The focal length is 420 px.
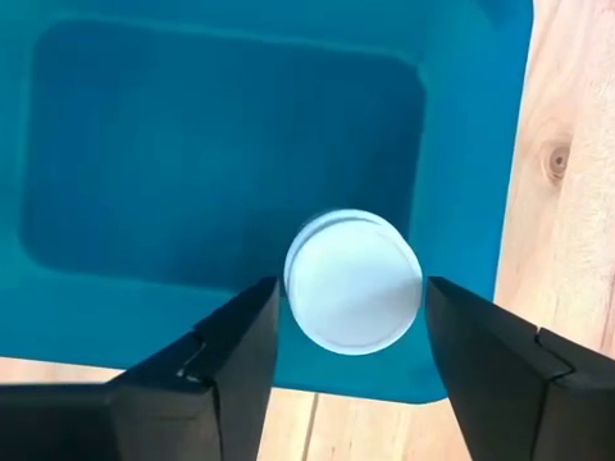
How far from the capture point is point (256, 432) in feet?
0.271

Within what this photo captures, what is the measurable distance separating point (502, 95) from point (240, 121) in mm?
104

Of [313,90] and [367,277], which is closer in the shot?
[367,277]

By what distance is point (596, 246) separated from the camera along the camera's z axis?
178 mm

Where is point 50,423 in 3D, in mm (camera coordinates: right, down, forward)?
(-21, 16, 35)

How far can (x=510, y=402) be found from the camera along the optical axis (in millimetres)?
68

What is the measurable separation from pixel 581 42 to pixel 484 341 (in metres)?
0.165

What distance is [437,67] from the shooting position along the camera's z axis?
17.0 cm

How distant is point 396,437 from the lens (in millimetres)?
185

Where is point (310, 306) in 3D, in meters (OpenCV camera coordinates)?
(0.001, 0.019, 0.103)

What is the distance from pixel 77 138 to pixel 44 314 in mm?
77

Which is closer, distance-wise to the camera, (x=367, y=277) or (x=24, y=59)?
(x=367, y=277)

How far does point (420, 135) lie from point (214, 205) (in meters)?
0.093

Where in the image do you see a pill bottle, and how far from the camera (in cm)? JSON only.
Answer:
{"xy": [352, 282], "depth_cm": 10.2}

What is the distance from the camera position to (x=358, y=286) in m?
0.102

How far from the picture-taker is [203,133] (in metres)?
0.177

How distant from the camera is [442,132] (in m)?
0.174
